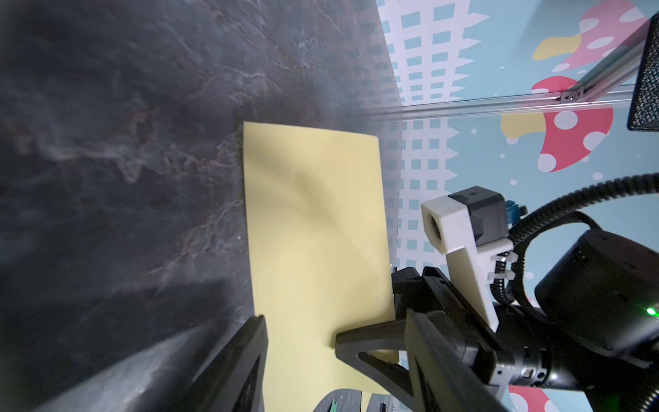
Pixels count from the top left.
| the pale yellow sheet at pixel (323,196) forward distance from tips along the gripper's axis | 5 cm |
| end effector aim correction toward the pale yellow sheet at pixel (323,196) | left: 0 cm, then up: 3 cm |
